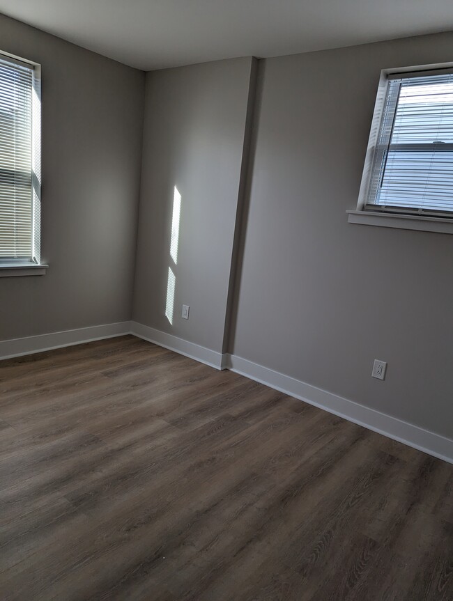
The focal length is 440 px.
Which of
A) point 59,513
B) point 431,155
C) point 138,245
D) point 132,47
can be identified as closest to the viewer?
point 59,513

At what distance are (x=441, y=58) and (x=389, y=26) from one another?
34 cm

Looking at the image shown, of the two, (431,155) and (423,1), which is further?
(431,155)

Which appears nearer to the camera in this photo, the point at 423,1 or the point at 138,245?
the point at 423,1

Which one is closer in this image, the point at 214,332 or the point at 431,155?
the point at 431,155

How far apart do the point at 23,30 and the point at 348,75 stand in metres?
2.19

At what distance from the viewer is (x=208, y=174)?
11.4 feet

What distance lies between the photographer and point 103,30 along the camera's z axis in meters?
2.91

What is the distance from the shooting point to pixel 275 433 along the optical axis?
264 centimetres

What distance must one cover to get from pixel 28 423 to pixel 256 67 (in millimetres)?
2801

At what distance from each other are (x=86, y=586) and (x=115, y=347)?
2.43m

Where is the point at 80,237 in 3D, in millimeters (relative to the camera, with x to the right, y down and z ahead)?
(-1213, -521, 3643)

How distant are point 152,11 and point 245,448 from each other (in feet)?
8.31

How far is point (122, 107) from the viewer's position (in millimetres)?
3711

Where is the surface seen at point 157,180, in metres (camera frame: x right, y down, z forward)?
(-0.61, -1.06, 3.87)

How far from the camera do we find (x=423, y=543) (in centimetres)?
187

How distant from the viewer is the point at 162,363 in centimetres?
356

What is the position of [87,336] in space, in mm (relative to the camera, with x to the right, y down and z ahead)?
(-1228, 314, 3873)

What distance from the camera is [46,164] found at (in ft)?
10.8

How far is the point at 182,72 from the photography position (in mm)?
3549

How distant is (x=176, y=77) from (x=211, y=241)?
1.39 meters

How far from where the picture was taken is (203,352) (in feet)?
12.0

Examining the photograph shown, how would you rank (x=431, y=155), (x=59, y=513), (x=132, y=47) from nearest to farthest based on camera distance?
(x=59, y=513), (x=431, y=155), (x=132, y=47)
